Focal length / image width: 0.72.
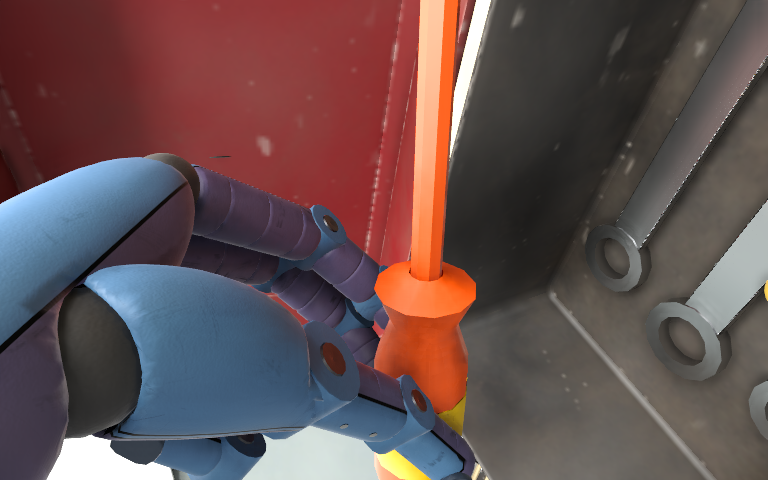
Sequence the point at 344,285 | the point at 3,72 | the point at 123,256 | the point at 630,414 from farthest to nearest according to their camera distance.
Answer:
the point at 630,414
the point at 3,72
the point at 344,285
the point at 123,256

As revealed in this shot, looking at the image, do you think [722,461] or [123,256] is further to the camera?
[722,461]

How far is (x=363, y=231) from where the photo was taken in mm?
371

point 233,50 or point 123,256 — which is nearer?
point 123,256

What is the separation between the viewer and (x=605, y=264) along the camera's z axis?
355 mm

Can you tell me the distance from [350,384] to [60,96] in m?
0.217

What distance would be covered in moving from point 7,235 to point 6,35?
0.668 feet

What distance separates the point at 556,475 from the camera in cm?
32.5

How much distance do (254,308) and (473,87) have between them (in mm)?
170

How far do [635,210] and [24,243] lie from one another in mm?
308

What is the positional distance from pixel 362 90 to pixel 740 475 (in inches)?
11.76

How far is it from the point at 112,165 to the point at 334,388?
0.065 metres

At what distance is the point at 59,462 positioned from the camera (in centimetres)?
91.7

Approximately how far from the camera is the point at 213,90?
27.3cm

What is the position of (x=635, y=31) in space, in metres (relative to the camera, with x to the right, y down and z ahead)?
(0.116, -0.096, 0.257)

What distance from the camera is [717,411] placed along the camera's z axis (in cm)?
31.4

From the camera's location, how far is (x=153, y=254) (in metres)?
0.102

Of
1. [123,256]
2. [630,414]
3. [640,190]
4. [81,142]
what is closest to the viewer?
[123,256]

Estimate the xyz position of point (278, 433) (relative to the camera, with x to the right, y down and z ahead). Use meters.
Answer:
(-0.024, 0.044, 0.126)

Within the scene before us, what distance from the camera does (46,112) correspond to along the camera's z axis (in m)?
0.262

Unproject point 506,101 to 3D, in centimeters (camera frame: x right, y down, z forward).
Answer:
(5.6, -6.3, 25.3)

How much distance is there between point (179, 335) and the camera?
0.280ft

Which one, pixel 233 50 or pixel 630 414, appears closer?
pixel 233 50
